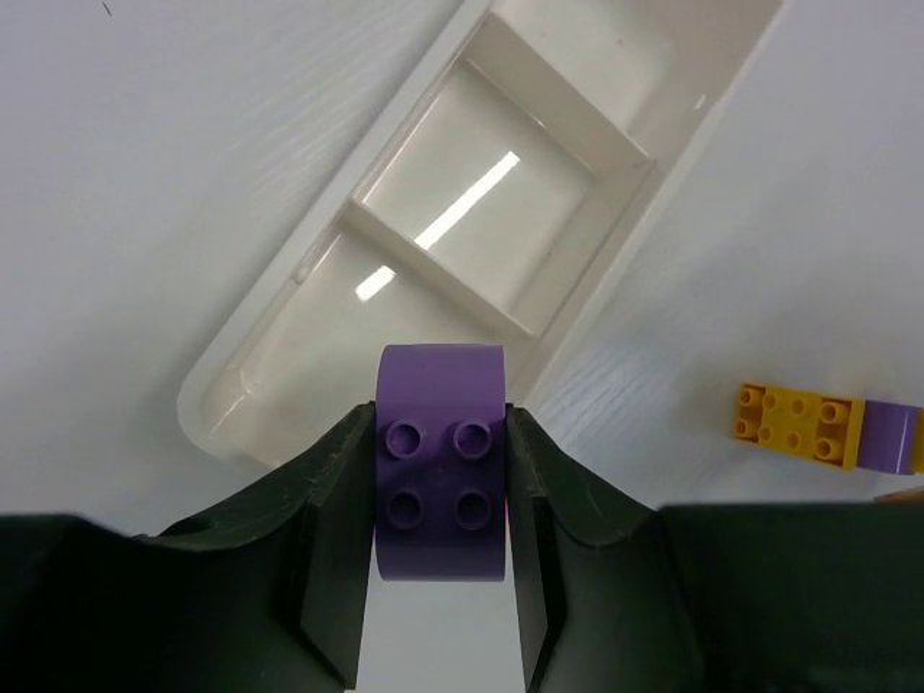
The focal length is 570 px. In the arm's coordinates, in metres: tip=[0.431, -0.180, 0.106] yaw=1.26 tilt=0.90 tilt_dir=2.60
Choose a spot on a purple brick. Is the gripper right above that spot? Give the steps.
Purple brick: pixel (439, 471)
Going straight down, the gripper lands at: (441, 417)
Offset right in the image: about -0.004 m
Offset up in the image: about -0.011 m
Image right, in the arm's axes = (cos(yaw), sin(yaw)) = (cos(1.26), sin(1.26)) = (0.306, 0.952)
Image up, in the arm's axes = (-sin(yaw), cos(yaw)) = (-0.952, 0.306)
Move = offset right * image right + offset up * image up = -0.004 * (0.306, 0.952) + (-0.011) * (-0.952, 0.306) = (0.009, -0.007) m
New position = tip + move = (0.431, -0.180) + (0.009, -0.007) = (0.440, -0.187) m
Distance to move = sqrt(0.009^2 + (-0.007)^2) = 0.011 m
Lined up (within 0.02 m)? 0.011 < 0.02, so yes
